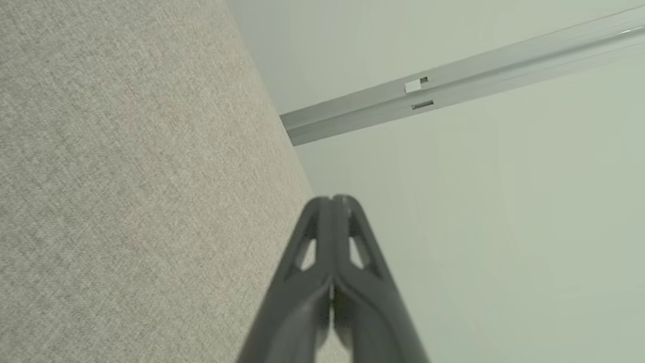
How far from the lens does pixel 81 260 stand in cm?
17.7

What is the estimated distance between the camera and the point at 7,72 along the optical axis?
0.542 ft

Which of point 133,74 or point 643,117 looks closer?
point 133,74

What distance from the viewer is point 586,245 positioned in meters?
0.835

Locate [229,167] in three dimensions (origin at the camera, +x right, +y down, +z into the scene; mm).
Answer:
(-61, -10, 301)

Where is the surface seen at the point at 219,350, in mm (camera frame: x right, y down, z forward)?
(-56, 92, 245)

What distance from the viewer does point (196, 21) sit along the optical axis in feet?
1.020

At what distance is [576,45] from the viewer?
0.659m

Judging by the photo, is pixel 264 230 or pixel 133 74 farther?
pixel 264 230

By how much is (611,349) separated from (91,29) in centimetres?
111.6

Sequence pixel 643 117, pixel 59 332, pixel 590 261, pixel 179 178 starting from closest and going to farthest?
pixel 59 332 → pixel 179 178 → pixel 643 117 → pixel 590 261

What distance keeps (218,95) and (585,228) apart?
0.754 meters

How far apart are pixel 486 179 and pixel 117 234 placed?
0.706 metres

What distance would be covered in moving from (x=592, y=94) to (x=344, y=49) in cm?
38.7

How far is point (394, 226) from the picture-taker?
86.9 cm

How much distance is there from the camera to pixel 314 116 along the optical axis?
76.8cm

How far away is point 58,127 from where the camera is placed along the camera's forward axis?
0.595 ft

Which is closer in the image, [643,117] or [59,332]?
[59,332]

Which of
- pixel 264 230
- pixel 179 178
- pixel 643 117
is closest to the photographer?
pixel 179 178

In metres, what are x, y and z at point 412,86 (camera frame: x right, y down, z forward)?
(0.142, -0.152, 0.720)

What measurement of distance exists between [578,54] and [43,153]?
2.339 feet

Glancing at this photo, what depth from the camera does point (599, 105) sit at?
0.704 meters

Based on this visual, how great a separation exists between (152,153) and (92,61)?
51 mm
